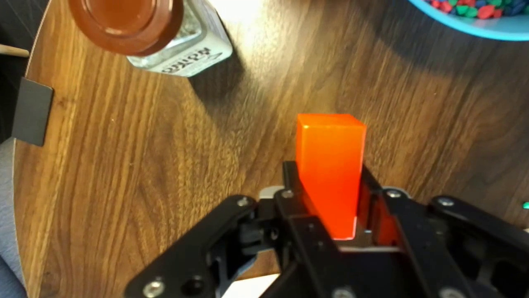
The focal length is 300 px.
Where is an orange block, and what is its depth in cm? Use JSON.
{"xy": [331, 133], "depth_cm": 14.4}
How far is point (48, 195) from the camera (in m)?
0.256
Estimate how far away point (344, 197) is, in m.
0.151
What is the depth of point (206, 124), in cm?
23.4
